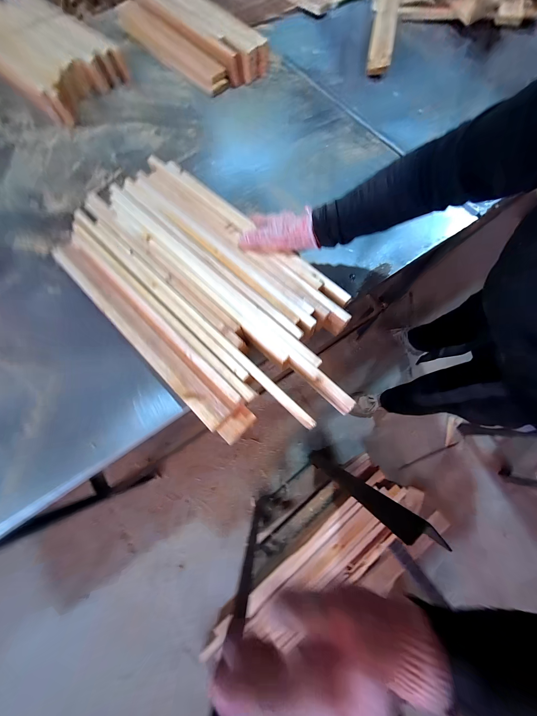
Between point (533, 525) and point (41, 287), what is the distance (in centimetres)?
173.3

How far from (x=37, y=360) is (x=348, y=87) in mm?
1022

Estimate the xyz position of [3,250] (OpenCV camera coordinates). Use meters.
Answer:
(-0.586, -0.238, 0.512)

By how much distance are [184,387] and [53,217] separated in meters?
0.566

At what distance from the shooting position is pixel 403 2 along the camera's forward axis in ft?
2.431

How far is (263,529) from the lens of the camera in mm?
774

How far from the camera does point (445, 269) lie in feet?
3.400

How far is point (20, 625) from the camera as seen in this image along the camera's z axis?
3.468ft

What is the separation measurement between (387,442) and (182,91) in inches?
58.18

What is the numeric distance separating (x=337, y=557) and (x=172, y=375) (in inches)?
20.97

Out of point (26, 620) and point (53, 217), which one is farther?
point (26, 620)

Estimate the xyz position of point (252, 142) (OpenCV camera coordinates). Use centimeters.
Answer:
(-4.0, -54.6, 58.8)

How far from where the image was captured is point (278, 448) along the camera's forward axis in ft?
3.461

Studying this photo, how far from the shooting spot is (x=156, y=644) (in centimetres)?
83.3

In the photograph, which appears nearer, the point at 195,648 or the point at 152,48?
the point at 152,48

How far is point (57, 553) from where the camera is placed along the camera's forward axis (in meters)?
0.853

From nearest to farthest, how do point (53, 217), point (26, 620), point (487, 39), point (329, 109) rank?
point (53, 217), point (329, 109), point (487, 39), point (26, 620)

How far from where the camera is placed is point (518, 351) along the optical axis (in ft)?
0.695

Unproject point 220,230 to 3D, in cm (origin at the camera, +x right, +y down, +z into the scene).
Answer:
(-9.3, -24.5, 44.5)

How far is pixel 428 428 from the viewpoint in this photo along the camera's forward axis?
1.103 m

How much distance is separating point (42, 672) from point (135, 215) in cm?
177.0

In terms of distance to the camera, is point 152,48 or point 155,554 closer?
point 152,48

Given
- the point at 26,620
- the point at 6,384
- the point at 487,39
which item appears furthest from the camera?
the point at 26,620
